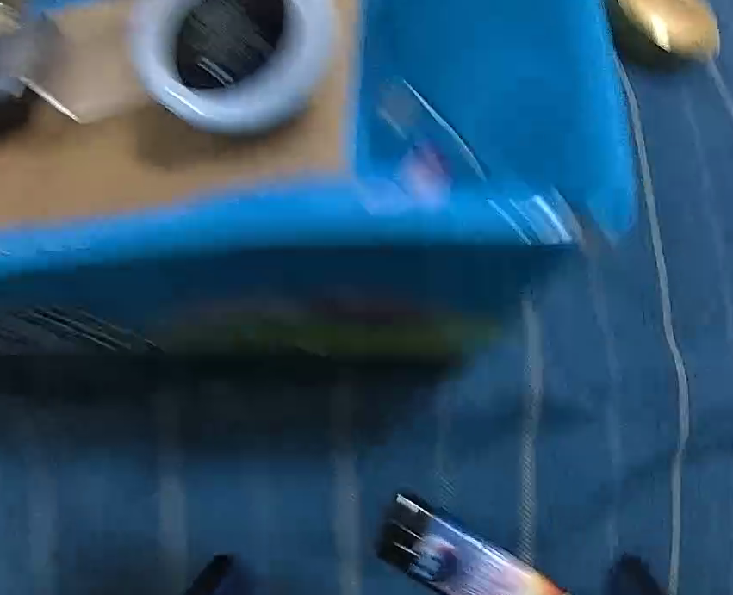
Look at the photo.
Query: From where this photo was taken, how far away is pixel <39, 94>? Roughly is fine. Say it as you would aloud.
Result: twenty-two centimetres
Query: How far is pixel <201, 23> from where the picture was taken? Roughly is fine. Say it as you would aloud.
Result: sixteen centimetres
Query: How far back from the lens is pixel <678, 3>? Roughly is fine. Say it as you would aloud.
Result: twenty-two centimetres
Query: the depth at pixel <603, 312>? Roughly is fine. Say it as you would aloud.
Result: twenty centimetres
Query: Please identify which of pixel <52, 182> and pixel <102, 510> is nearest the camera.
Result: pixel <102, 510>
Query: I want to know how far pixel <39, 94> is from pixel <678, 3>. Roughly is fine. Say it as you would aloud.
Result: thirty-three centimetres
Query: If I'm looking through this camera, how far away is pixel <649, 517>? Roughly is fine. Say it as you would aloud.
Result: eighteen centimetres
